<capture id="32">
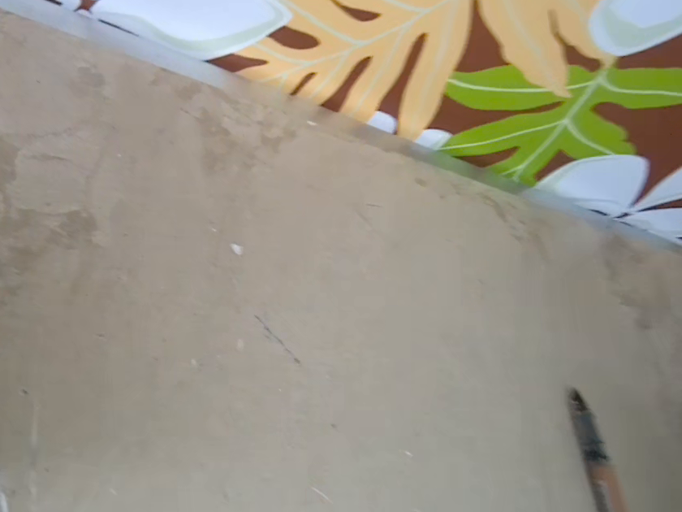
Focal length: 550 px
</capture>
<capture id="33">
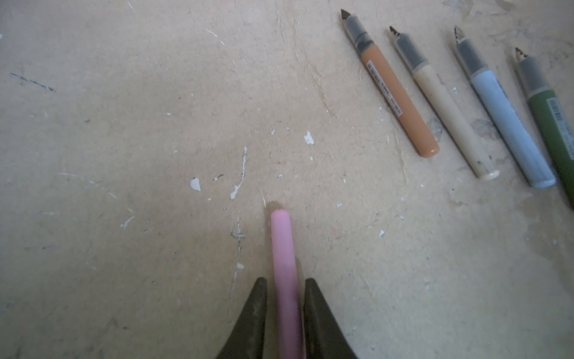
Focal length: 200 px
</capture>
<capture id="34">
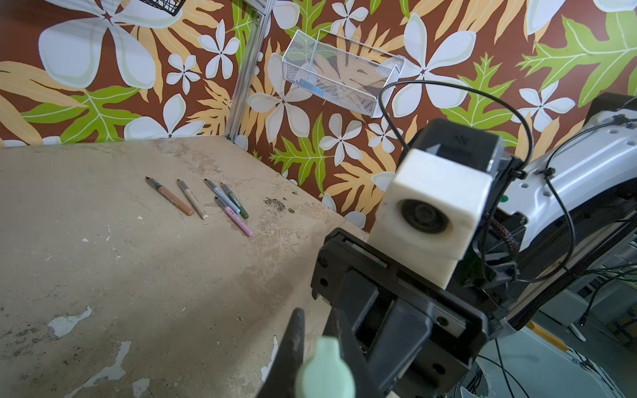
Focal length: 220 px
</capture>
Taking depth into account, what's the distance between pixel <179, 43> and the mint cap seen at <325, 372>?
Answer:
approx 27.3 inches
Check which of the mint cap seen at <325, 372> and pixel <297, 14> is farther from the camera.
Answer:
Pixel <297, 14>.
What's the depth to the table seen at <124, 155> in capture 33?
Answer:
4.5 inches from the camera.
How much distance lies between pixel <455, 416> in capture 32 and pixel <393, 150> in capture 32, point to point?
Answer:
Estimated: 6.5 inches.
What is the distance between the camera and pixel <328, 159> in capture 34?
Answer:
That's 28.6 inches.
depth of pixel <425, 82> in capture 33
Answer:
I'd say 5.5 inches.
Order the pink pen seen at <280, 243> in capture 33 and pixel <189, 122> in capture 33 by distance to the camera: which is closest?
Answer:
The pink pen seen at <280, 243> in capture 33, I think.
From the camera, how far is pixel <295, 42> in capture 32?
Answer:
It's about 13.8 inches away.
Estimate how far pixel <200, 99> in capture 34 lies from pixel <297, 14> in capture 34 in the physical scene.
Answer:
Just about 14.6 inches.
